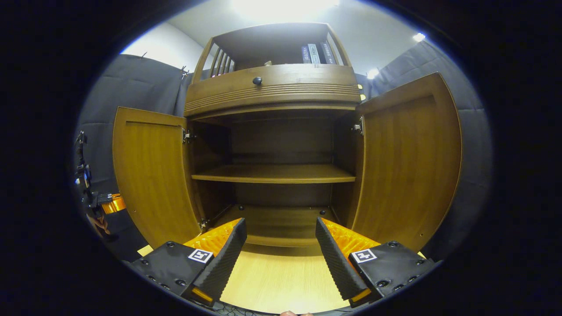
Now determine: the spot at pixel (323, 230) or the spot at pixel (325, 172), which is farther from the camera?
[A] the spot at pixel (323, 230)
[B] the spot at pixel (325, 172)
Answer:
B
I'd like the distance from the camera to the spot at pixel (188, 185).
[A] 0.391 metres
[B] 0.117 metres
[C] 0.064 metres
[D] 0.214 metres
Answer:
A
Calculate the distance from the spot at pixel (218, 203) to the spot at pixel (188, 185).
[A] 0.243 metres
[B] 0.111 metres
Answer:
A
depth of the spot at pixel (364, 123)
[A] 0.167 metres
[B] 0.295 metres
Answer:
B
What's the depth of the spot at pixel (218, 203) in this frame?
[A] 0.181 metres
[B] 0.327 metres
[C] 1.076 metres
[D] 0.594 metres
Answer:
D
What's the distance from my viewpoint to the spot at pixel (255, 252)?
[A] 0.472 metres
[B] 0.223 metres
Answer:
A
